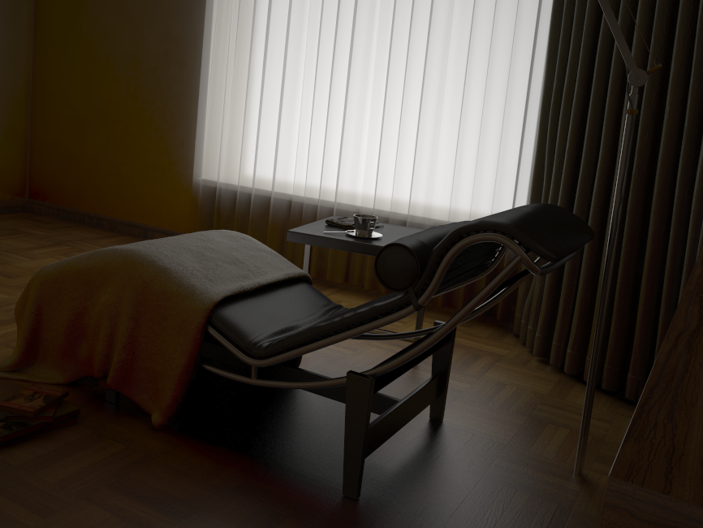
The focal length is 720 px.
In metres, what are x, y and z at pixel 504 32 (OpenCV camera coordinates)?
(0.75, -1.12, 3.42)

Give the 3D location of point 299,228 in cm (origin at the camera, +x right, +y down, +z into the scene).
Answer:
(-21, -14, 290)

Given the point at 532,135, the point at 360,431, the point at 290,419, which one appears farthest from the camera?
the point at 532,135

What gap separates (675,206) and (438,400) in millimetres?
1083

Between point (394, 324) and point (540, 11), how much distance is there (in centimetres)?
164

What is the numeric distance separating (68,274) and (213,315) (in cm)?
60

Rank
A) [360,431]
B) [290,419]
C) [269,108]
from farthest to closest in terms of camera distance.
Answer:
[269,108], [290,419], [360,431]

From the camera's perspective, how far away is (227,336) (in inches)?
84.7

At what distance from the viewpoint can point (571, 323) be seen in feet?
10.1

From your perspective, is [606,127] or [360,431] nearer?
[360,431]

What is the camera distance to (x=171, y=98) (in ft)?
15.0

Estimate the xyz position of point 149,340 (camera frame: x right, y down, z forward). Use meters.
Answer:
(-0.63, 0.24, 2.26)

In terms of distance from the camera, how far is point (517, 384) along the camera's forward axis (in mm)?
2918

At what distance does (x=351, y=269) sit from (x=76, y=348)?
6.16ft

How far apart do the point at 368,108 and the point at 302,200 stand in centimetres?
66

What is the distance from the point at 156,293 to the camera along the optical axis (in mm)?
2217

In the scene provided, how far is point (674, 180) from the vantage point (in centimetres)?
261

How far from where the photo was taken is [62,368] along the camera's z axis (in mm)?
2472

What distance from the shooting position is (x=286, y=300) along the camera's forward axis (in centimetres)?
244

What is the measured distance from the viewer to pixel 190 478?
6.53 ft

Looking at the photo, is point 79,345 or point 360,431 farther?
point 79,345

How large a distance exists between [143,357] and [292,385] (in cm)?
54

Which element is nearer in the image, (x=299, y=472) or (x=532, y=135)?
(x=299, y=472)
